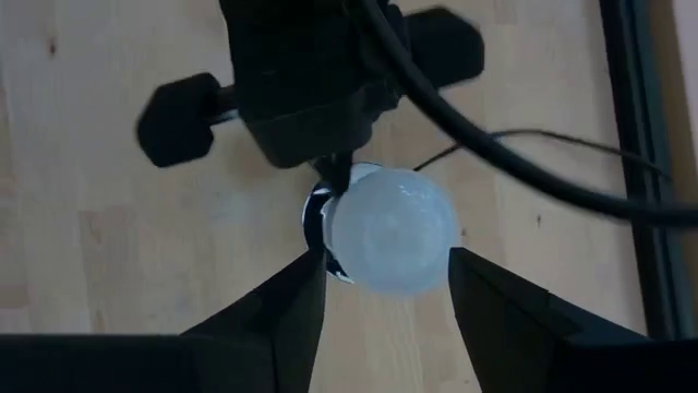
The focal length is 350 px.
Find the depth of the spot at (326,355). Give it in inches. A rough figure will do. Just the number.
11
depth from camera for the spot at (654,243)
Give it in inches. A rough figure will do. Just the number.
12
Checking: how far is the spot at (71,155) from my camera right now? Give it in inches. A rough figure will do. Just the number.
11
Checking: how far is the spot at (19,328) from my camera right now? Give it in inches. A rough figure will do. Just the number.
11
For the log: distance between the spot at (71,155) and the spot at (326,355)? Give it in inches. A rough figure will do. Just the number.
10
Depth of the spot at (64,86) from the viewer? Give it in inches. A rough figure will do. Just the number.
11
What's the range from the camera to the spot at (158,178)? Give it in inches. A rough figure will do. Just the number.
11
